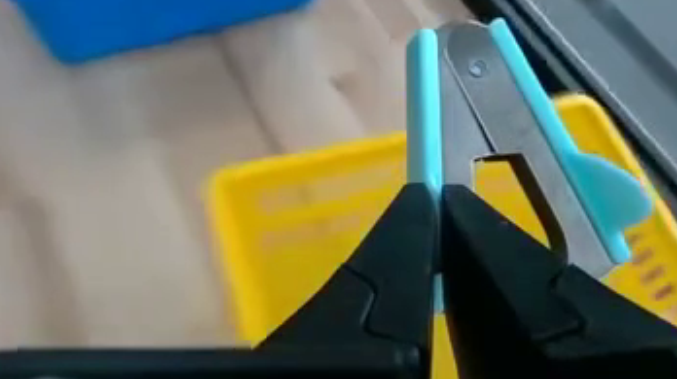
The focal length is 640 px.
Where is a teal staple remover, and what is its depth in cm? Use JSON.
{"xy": [483, 117], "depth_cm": 12.7}
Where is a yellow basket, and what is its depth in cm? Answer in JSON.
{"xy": [298, 203], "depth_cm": 22.5}
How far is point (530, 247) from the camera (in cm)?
8.0
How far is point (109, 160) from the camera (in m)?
0.259
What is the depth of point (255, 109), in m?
0.288
